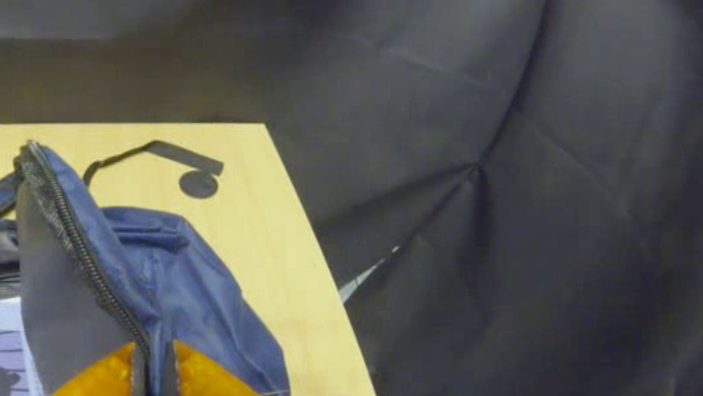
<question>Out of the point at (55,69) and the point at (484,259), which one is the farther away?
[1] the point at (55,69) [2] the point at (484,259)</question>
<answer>2</answer>
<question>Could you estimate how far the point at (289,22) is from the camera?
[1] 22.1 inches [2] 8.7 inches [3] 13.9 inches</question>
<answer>1</answer>
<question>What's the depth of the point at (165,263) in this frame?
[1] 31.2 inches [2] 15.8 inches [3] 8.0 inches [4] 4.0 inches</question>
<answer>2</answer>
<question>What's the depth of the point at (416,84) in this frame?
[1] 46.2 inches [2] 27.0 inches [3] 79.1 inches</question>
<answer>2</answer>
